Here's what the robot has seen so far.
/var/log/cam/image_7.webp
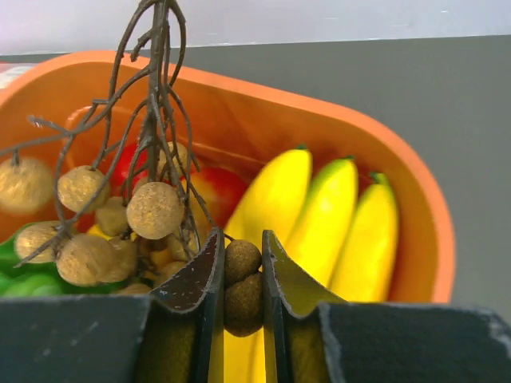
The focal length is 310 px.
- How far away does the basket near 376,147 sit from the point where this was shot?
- 17 centimeters
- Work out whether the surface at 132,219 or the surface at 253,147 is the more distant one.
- the surface at 253,147
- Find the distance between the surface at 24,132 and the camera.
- 20 centimeters
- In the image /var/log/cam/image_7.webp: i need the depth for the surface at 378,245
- 18 centimeters
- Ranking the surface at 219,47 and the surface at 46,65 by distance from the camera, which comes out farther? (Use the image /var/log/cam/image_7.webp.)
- the surface at 219,47
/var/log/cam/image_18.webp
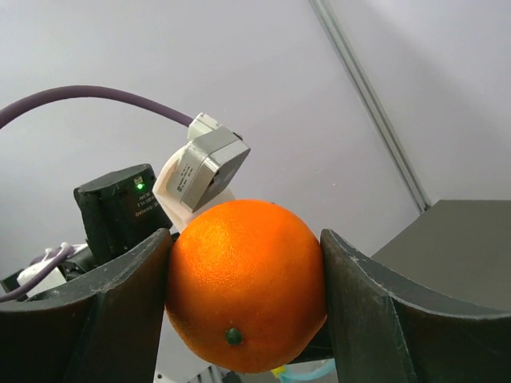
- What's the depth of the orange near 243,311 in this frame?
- 12 centimeters
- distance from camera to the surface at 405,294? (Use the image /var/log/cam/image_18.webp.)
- 8 centimeters
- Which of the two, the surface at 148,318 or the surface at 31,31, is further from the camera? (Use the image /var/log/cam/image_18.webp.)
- the surface at 31,31
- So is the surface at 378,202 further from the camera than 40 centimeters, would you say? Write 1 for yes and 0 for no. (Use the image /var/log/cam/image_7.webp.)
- 0
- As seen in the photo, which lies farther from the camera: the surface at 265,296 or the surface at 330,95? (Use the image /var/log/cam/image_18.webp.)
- the surface at 330,95
